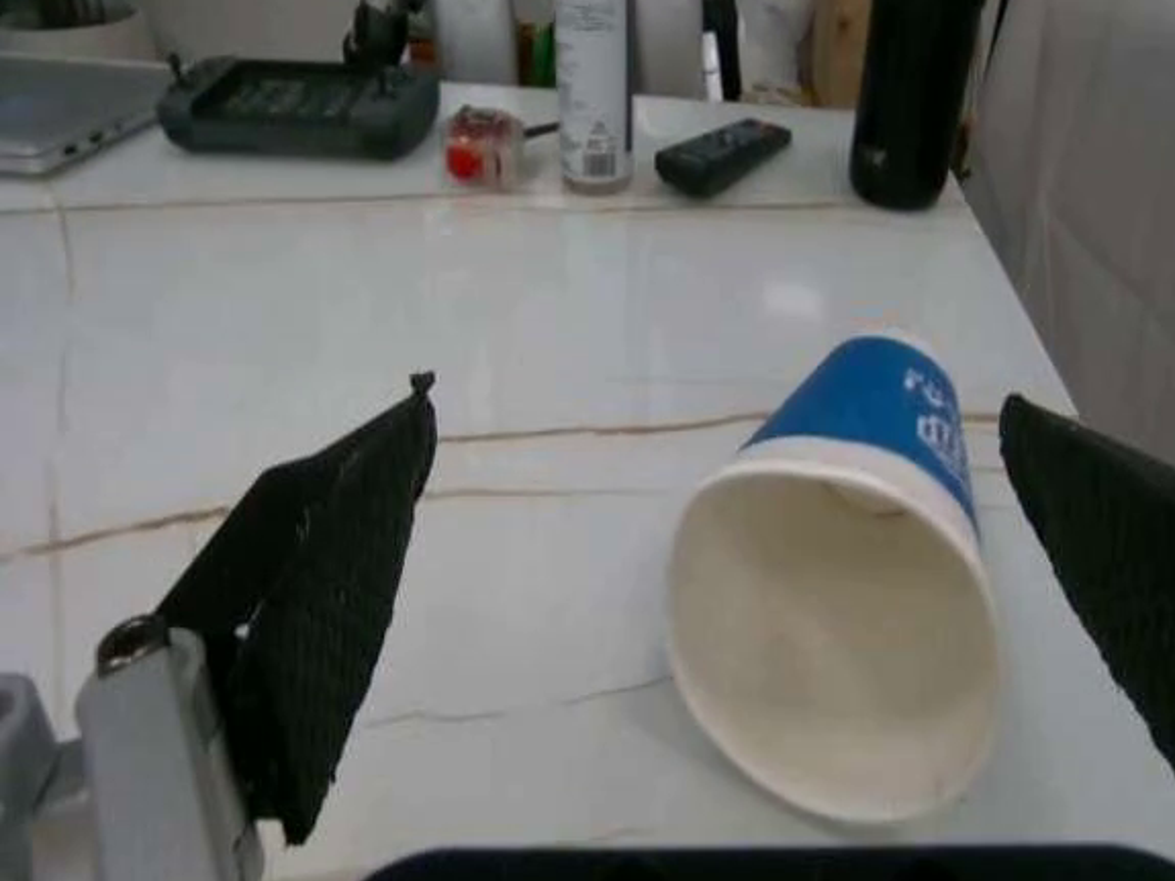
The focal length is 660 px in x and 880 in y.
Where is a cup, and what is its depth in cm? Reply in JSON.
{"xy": [832, 644], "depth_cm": 20.9}
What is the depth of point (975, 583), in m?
0.154
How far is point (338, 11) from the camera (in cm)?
226.2
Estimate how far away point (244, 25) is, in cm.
232.9
